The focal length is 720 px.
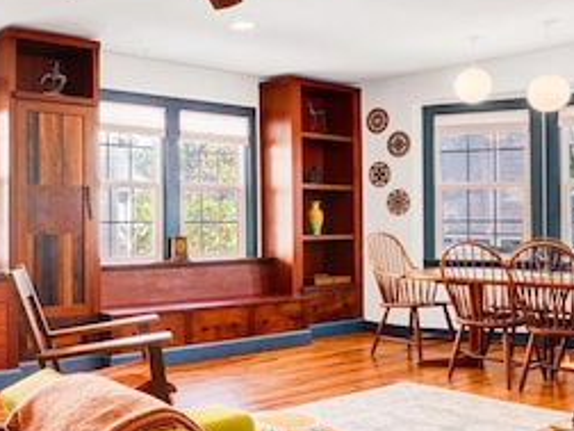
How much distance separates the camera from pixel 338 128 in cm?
801

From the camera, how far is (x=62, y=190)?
5.24 m

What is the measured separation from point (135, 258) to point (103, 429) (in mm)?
5020

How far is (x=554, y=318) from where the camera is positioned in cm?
524

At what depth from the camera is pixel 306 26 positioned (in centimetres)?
546

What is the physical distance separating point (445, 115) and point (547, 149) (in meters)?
0.99

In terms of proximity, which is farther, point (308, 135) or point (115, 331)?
point (308, 135)

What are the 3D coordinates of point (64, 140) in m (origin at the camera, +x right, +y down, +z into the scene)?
(-1.70, -0.58, 5.26)

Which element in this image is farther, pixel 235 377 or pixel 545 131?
pixel 545 131

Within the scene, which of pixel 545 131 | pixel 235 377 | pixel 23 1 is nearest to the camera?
pixel 23 1

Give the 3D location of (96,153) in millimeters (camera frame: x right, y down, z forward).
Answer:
(-1515, -489, 5503)

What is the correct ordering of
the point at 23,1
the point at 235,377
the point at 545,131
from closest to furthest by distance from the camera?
the point at 23,1, the point at 235,377, the point at 545,131

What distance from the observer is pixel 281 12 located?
16.6 ft

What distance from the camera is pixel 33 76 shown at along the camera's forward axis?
5466 millimetres

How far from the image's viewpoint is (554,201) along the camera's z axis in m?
6.89

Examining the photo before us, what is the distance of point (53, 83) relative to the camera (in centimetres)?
529

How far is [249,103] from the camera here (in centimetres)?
736

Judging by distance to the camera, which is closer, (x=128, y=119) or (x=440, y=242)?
(x=128, y=119)

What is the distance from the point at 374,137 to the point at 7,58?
4.09 metres

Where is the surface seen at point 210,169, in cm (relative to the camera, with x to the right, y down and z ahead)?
(-78, -45, 704)

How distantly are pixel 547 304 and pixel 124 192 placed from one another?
3.43 m

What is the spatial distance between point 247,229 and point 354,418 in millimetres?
3194

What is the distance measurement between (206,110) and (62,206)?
6.99 ft
